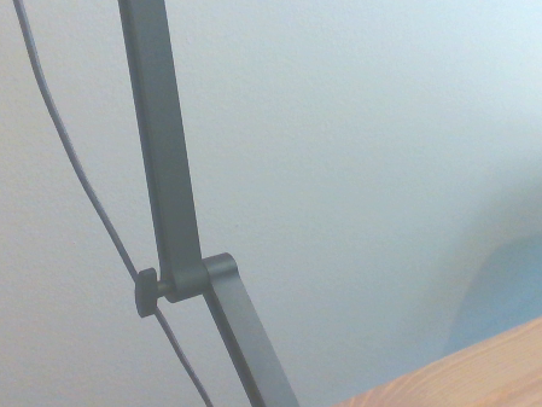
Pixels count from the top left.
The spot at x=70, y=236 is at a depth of 54.7 cm.
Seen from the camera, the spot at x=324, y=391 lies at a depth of 80.5 cm.
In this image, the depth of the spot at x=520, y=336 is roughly 48.2 cm.
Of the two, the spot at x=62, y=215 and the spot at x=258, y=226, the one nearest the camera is the spot at x=62, y=215.
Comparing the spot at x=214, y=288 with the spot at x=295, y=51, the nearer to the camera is the spot at x=214, y=288.
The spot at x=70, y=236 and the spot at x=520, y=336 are 32.6 cm apart.
